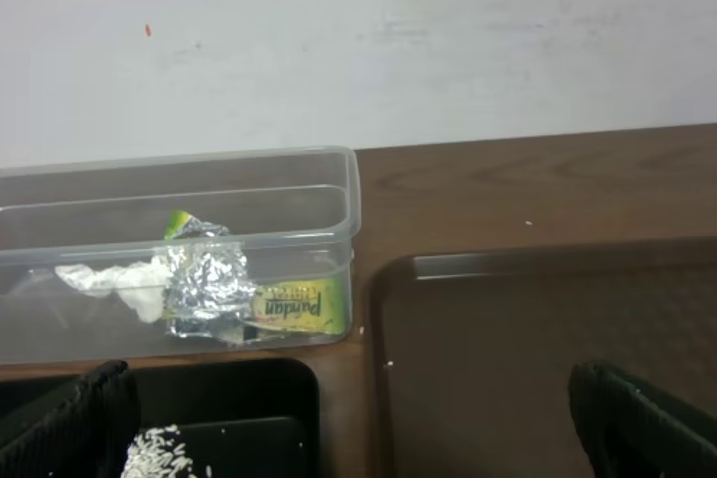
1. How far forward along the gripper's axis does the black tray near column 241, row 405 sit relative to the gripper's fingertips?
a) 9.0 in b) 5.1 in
b) 5.1 in
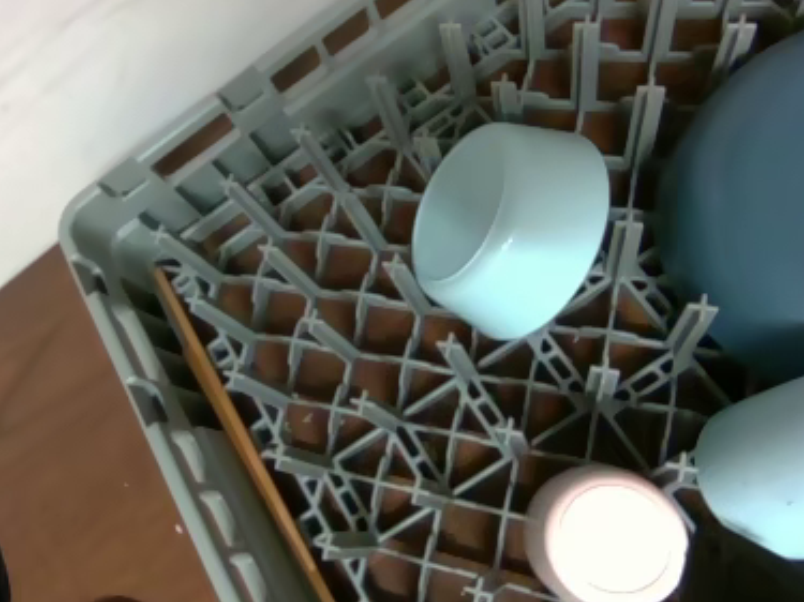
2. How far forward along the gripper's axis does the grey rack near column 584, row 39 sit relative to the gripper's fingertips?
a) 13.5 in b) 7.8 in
a) 13.5 in
